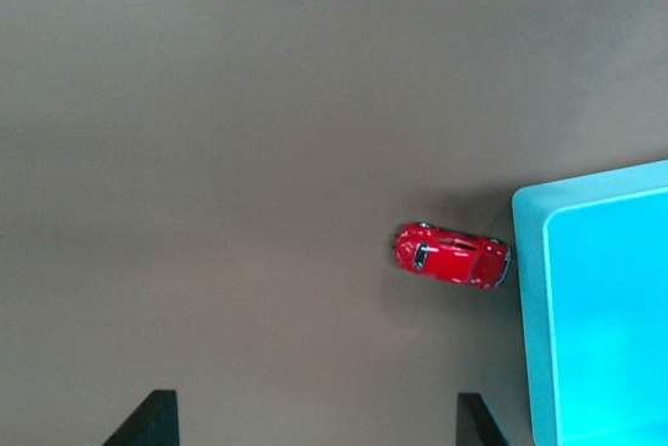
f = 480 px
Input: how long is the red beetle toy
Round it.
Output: Roughly 4 inches
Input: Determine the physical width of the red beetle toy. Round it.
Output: Roughly 2 inches
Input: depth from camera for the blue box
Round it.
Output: Roughly 18 inches
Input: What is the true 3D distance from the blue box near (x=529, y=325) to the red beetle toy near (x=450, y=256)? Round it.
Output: Roughly 4 inches
